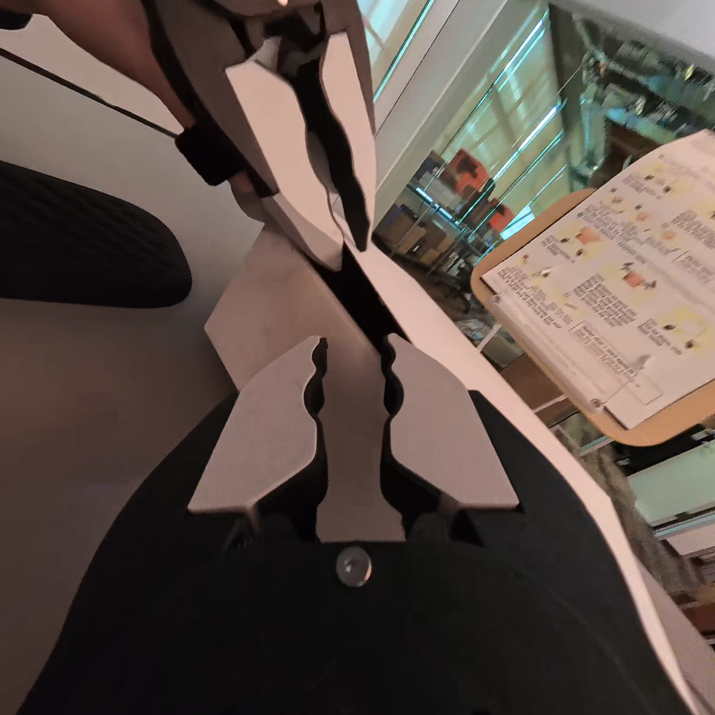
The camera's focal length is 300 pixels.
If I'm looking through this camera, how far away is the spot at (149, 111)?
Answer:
0.503 meters
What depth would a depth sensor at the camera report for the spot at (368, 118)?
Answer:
0.150 meters
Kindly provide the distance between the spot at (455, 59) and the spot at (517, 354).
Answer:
2.871 meters
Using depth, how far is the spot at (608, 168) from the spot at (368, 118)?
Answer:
6.836 meters
